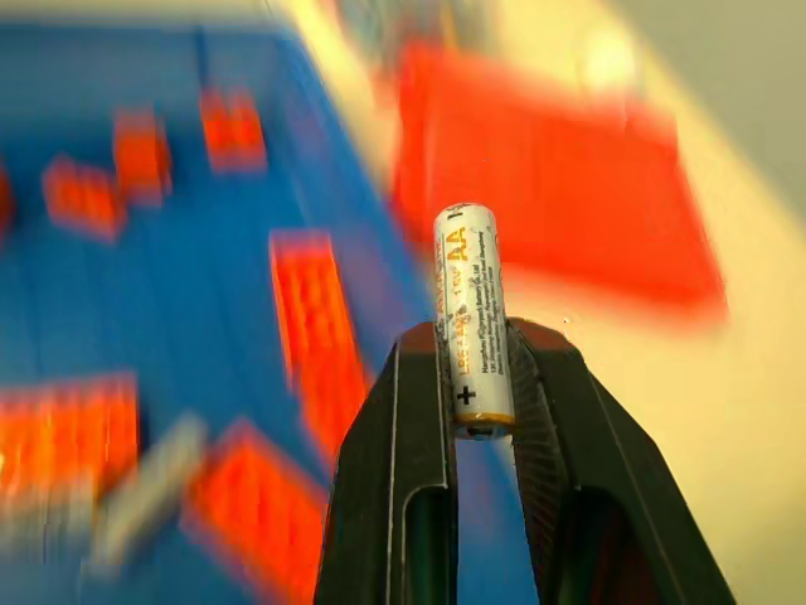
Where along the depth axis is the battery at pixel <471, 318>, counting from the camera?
It's roughly 9.1 cm from the lens.
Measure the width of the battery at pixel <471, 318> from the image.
Somewhere near 1.3 cm.
